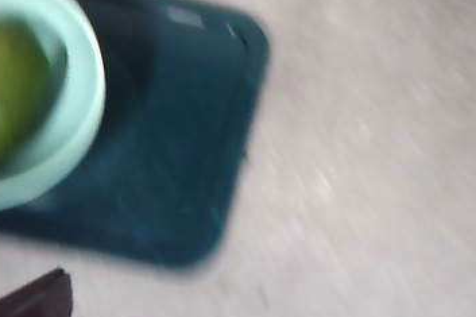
Query: How long is a straight line from the fingertips to the bowl seen at (80, 109)? Give it in inches. Digits only.
Result: 9.1
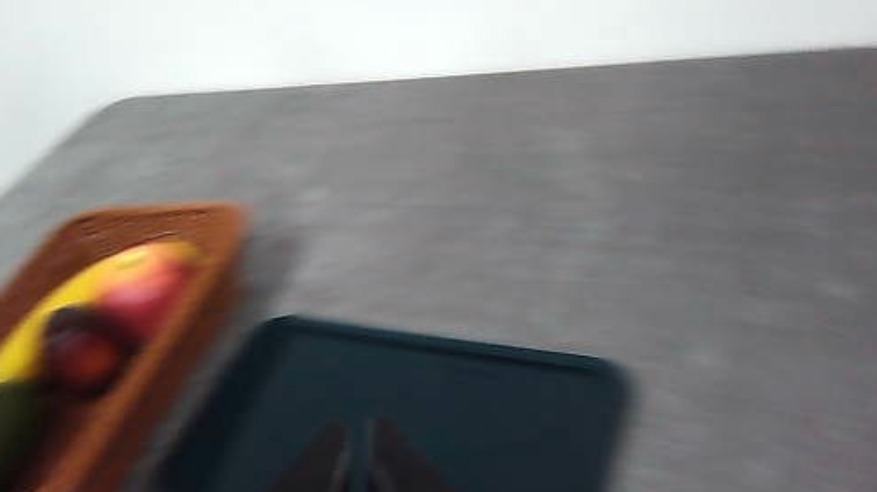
Query: How long is a straight line from the fingertips to the dark tray seen at (484, 419)? Give it in inches. Digits only.
Result: 14.4
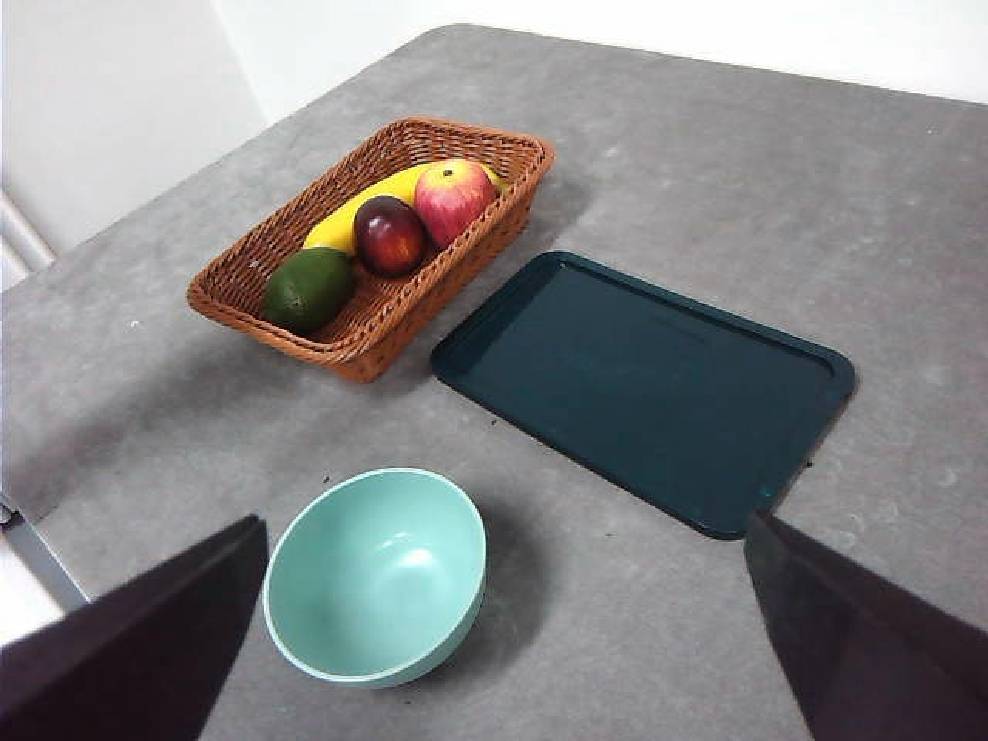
Query: How long is a straight line from the fingertips to the dark tray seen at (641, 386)? Give it in inches. Digits only.
Result: 14.5
